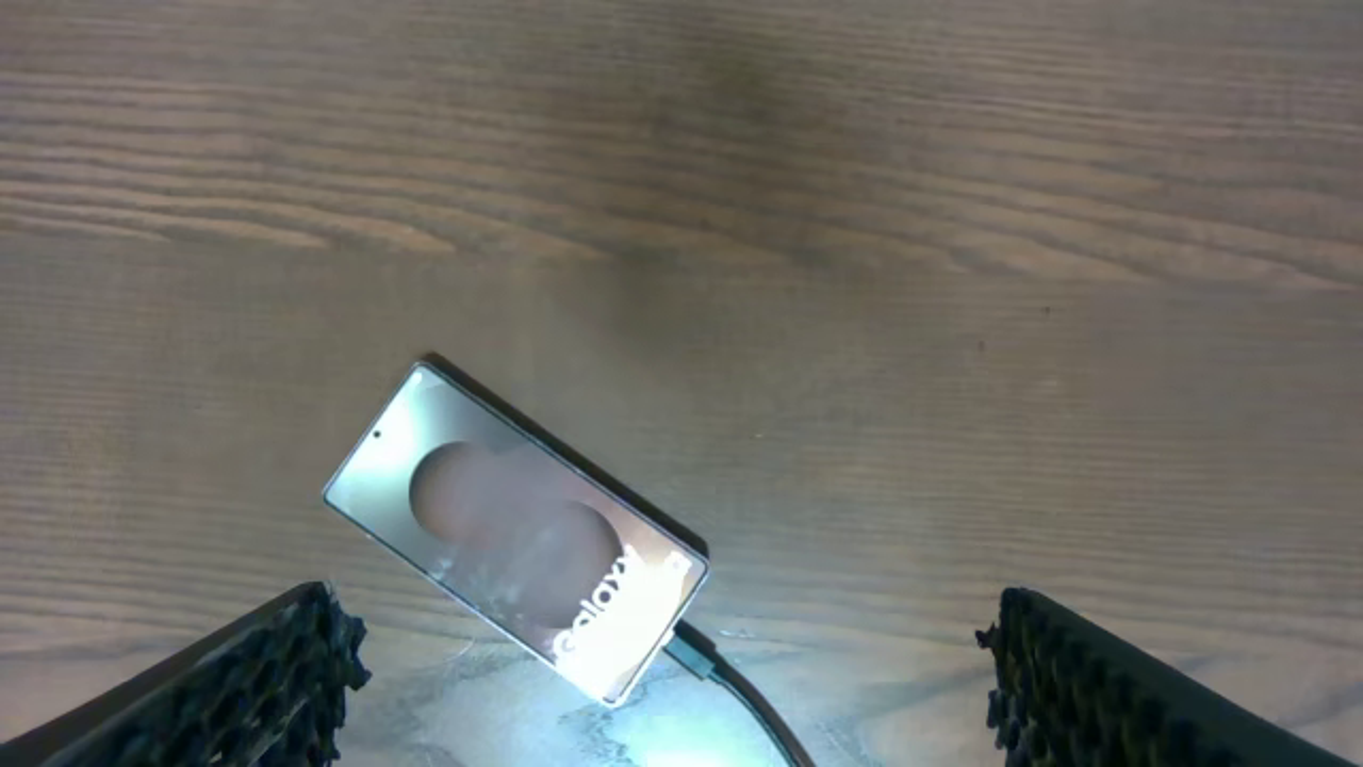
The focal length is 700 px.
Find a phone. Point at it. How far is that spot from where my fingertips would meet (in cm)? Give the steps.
Where the fingertips would meet: pixel (680, 629), depth ≈ 9.5 cm
Phone: pixel (527, 533), depth ≈ 30.9 cm
Forward = object depth − fingertip depth = 30.9 − 9.5 = 21.4 cm
Right of the fingertips ≈ -7.1 cm
Down from the fingertips ≈ 3.3 cm
Distance = √(forward² + right² + down²) = √(21.4² + (-7.1)² + 3.3²) = 22.8 cm
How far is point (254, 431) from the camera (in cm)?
31.8
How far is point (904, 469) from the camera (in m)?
0.327
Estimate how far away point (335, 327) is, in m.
0.325
